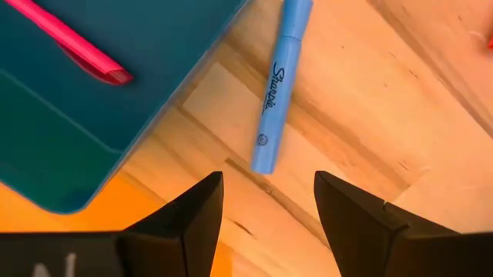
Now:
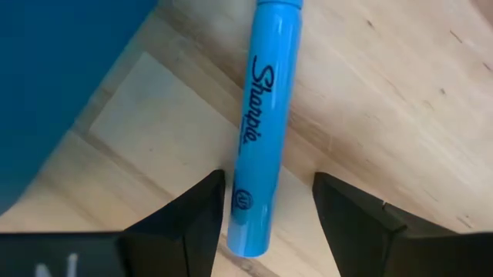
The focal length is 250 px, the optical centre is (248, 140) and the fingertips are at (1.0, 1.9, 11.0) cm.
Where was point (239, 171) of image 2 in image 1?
[262, 124]
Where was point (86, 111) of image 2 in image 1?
[182, 95]
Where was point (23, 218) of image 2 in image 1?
[144, 160]
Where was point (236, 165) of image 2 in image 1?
[260, 121]
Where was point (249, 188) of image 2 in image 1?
[266, 133]
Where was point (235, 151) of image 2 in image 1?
[260, 113]
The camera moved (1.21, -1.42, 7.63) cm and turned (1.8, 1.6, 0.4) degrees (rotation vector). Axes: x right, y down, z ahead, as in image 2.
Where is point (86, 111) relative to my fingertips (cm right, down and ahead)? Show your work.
In image 1: (182, 95)
Lens distortion: small
Corrected for the turn = (182, 95) rotated by (-1.8, -1.6, -0.4) degrees = (175, 103)
Disparity in x = 175 - 86 = 89 px
Pixels from centre = 175 - 248 = -73 px
Depth = (focal length * move right - pixels from centre * move ahead) / disparity = (250 * 1.21 - (-73) * 7.63) / 89 = (302.5 - (-556.99)) / 89 = 859.49 / 89 = 9.7 cm
Right of the camera = (x - centre x) * depth / focal length = (86 - 248) * 9.7 / 250 = -6.3 cm
Down from the camera = (y - centre y) * depth / focal length = (111 - 140) * 9.7 / 250 = -1.1 cm
Offset = (right, down, depth) - fingertips = (-6.3, -1.1, 9.7) - (1.0, 1.9, 11.0) = (-7.3, -3.0, -1.3) cm
If I closed now, would that point be between the fingertips? no
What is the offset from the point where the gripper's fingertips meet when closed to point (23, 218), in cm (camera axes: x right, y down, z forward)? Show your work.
In image 1: (144, 160)
Lens distortion: small
Corrected for the turn = (144, 160) rotated by (-1.8, -1.6, -0.4) degrees = (136, 169)
Disparity in x = 136 - 23 = 113 px
Pixels from centre = 136 - 248 = -112 px
Depth = (focal length * move right - pixels from centre * move ahead) / disparity = (250 * 1.21 - (-112) * 7.63) / 113 = (302.5 - (-854.56)) / 113 = 1157.06 / 113 = 10.2 cm
Right of the camera = (x - centre x) * depth / focal length = (23 - 248) * 10.2 / 250 = -9.2 cm
Down from the camera = (y - centre y) * depth / focal length = (218 - 140) * 10.2 / 250 = 3.2 cm
Offset = (right, down, depth) - fingertips = (-9.2, 3.2, 10.2) - (1.0, 1.9, 11.0) = (-10.2, 1.3, -0.8) cm
If I closed now, would that point be between the fingertips? no
